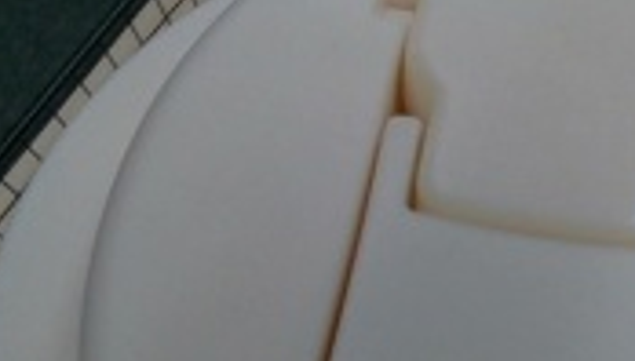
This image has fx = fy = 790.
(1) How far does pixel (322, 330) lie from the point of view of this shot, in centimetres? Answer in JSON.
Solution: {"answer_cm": 6.0}
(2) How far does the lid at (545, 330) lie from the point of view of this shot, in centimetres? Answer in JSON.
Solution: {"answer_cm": 5.7}
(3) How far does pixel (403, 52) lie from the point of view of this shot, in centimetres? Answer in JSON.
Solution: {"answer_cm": 7.4}
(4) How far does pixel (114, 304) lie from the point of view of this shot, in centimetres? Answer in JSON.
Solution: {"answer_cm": 6.4}
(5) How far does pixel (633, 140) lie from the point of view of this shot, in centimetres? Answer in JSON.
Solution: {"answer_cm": 6.4}
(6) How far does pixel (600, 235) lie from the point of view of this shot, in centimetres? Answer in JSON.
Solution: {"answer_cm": 6.0}
